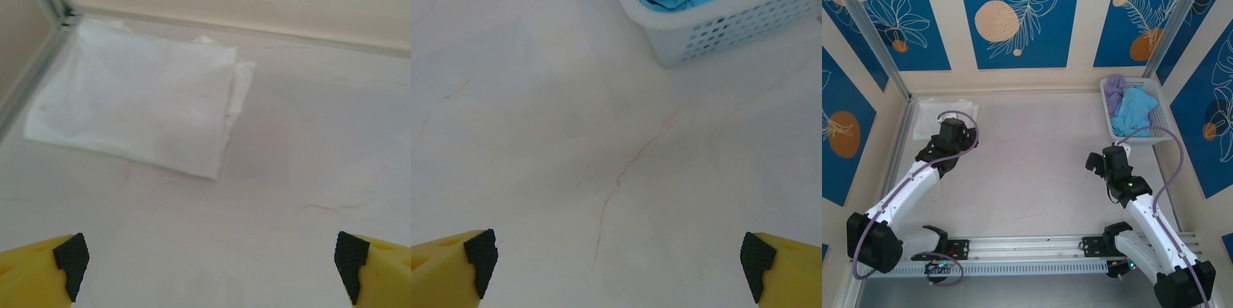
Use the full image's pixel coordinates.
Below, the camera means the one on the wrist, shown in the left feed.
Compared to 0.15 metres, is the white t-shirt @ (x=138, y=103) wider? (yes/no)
yes
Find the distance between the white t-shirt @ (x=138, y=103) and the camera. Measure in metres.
That's 0.372 metres.
